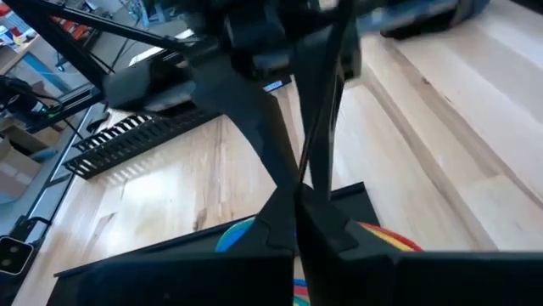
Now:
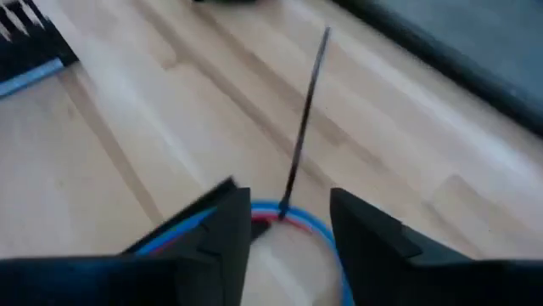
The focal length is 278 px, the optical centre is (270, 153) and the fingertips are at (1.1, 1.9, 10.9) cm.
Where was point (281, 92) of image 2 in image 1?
[442, 116]
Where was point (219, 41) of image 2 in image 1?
[399, 71]
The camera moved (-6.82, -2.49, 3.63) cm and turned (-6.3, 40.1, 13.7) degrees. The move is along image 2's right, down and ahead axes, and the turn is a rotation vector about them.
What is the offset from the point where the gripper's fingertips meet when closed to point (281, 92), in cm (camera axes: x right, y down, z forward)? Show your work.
Match in image 1: (442, 116)
Lens distortion: small
Without the rotation = (442, 116) rotated by (6.3, -40.1, -13.7) degrees = (217, 77)
Shift in x = 217 - 281 = -64 px
Pixels from centre = 217 - 270 = -53 px
Depth = (focal length × move right - pixels from centre × move ahead) / shift = (278 × (-6.82) - (-53) × 3.63) / (-64) = (-1895.96 - (-192.39)) / (-64) = -1703.57 / (-64) = 26.6 cm
Right of the camera = (x - centre x) × depth / focal length = (281 - 270) × 26.6 / 278 = 1.1 cm
Down from the camera = (y - centre y) × depth / focal length = (92 - 153) × 26.6 / 278 = -5.8 cm
From the fingertips = (right, down, depth) - fingertips = (1.1, -5.8, 26.6) - (1.1, 1.9, 10.9) = (0.0, -7.7, 15.7) cm
Is that point where the fingertips would close? no
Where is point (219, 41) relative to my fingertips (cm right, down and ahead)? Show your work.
Match in image 1: (399, 71)
Lens distortion: small
Without the rotation = (399, 71) rotated by (6.3, -40.1, -13.7) degrees = (170, 35)
Shift in x = 170 - 219 = -49 px
Pixels from centre = 170 - 270 = -100 px
Depth = (focal length × move right - pixels from centre × move ahead) / shift = (278 × (-6.82) - (-100) × 3.63) / (-49) = (-1895.96 - (-363)) / (-49) = -1532.96 / (-49) = 31.3 cm
Right of the camera = (x - centre x) × depth / focal length = (219 - 270) × 31.3 / 278 = -5.7 cm
Down from the camera = (y - centre y) × depth / focal length = (41 - 153) × 31.3 / 278 = -12.6 cm
From the fingertips = (right, down, depth) - fingertips = (-5.7, -12.6, 31.3) - (1.1, 1.9, 10.9) = (-6.8, -14.5, 20.4) cm
Is that point where the fingertips would close? no
